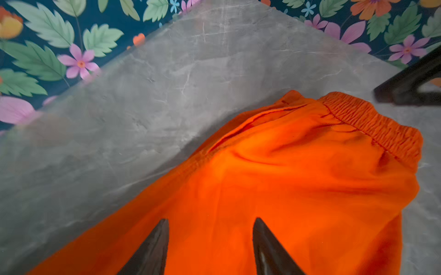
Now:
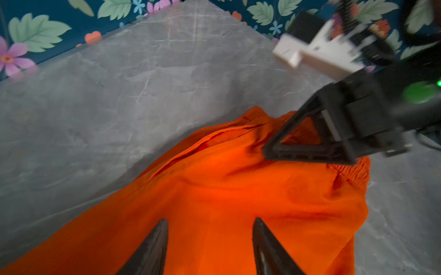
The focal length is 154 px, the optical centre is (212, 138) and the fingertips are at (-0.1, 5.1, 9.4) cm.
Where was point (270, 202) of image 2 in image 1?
[312, 177]
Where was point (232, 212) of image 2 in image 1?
[276, 185]
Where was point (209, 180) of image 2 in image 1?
[253, 157]
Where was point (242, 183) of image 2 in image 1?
[285, 160]
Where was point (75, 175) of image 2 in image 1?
[141, 154]
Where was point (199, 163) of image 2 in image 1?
[244, 142]
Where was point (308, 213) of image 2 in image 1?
[353, 188]
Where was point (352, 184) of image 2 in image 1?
[400, 162]
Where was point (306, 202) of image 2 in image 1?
[351, 178]
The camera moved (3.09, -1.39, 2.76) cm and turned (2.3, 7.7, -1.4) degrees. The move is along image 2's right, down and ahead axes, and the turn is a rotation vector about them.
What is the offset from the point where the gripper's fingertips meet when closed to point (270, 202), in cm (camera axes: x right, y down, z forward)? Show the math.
In image 1: (312, 177)
Lens distortion: small
Corrected for the turn = (312, 177) rotated by (-2.3, -7.7, 1.4) degrees = (285, 183)
Disparity in y = 183 − 202 = -19 px
Pixels from centre = 183 − 138 = 45 px
Depth = (focal length × move down − pixels from centre × move ahead) ÷ disparity = (154 × (-1.39) − 45 × 2.76) ÷ (-19) = (-214.06 − 124.2) ÷ (-19) = -338.26 ÷ (-19) = 17.8 cm
Right of the camera ≈ 6.8 cm
Down from the camera ≈ 6.9 cm
Offset = (right, down, depth) − fingertips = (6.8, 6.9, 17.8) − (-0.1, 5.1, 9.4) = (6.9, 1.8, 8.4) cm
Would the fingertips close on that exact spot? no
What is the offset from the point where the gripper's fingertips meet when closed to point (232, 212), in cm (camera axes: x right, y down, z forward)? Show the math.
In image 1: (276, 185)
Lens distortion: small
Corrected for the turn = (276, 185) rotated by (-2.3, -7.7, 1.4) degrees = (252, 191)
Disparity in y = 191 − 212 = -21 px
Pixels from centre = 191 − 138 = 53 px
Depth = (focal length × move down − pixels from centre × move ahead) ÷ disparity = (154 × (-1.39) − 53 × 2.76) ÷ (-21) = (-214.06 − 146.28) ÷ (-21) = -360.34 ÷ (-21) = 17.2 cm
Right of the camera ≈ 2.3 cm
Down from the camera ≈ 7.7 cm
Offset = (right, down, depth) − fingertips = (2.3, 7.7, 17.2) − (-0.1, 5.1, 9.4) = (2.4, 2.6, 7.8) cm
Would the fingertips close on that exact spot? no
